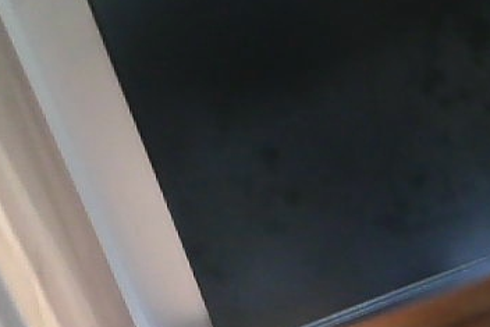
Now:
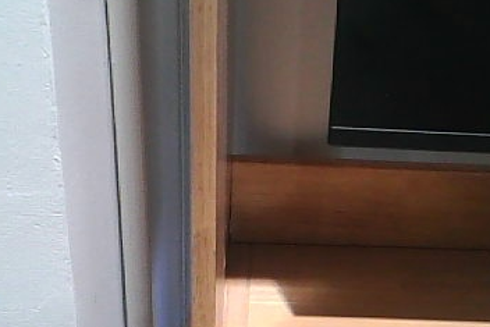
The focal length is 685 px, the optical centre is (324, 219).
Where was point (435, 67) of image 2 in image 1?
[299, 261]
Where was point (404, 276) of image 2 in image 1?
out of view
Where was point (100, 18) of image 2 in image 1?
out of view
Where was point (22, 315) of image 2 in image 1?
out of view
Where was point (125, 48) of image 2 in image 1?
out of view
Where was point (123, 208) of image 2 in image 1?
out of view
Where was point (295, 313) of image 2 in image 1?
out of view
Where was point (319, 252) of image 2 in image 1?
out of view
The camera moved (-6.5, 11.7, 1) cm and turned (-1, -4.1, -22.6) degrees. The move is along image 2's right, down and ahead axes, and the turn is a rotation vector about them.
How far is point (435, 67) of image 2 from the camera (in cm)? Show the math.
In image 1: (299, 261)
Lens distortion: small
Corrected for the turn = (299, 261) rotated by (1, 4.1, 22.6) degrees = (335, 246)
Shift in y = 246 − 67 = 179 px
Pixels from centre = 246 − 219 = 27 px
Depth = (focal length × move down − pixels from centre × move ahead) ÷ shift = (685 × 11.7 − 27 × 1) ÷ 179 = (8014.5 − 27) ÷ 179 = 7987.5 ÷ 179 = 44.6 cm
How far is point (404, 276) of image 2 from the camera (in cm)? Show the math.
In image 1: out of view, so can't triangulate
Estimated depth ≈ 60.9 cm
